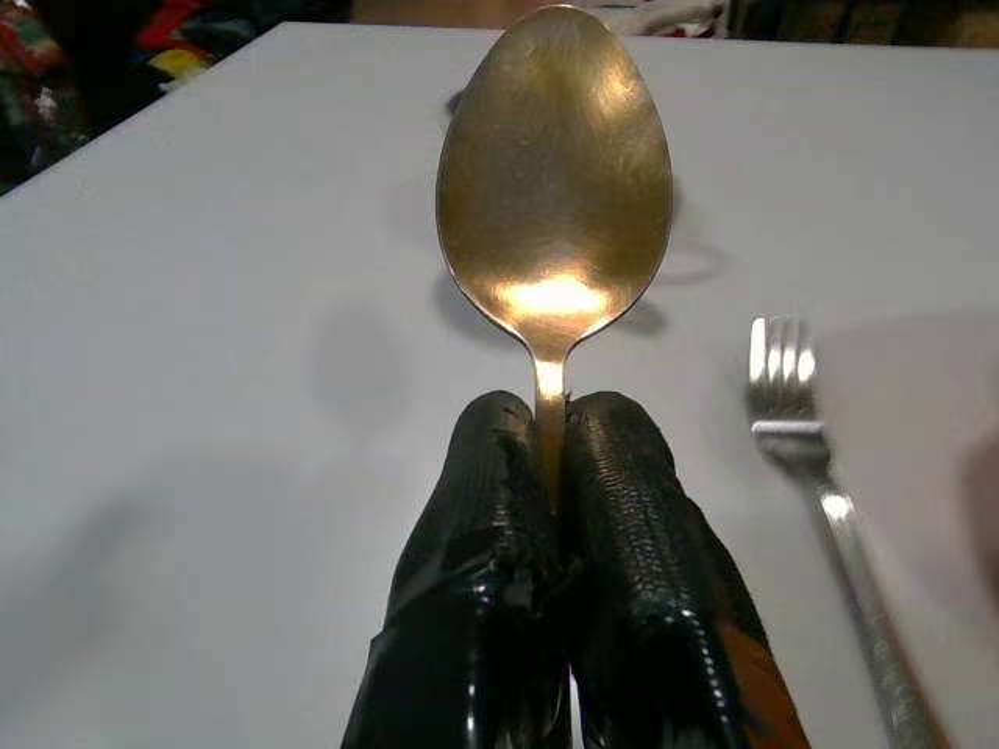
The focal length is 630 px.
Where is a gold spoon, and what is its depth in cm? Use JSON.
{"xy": [554, 173], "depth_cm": 11.9}
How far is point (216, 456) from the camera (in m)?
0.231
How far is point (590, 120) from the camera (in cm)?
11.9
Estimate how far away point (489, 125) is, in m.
0.121
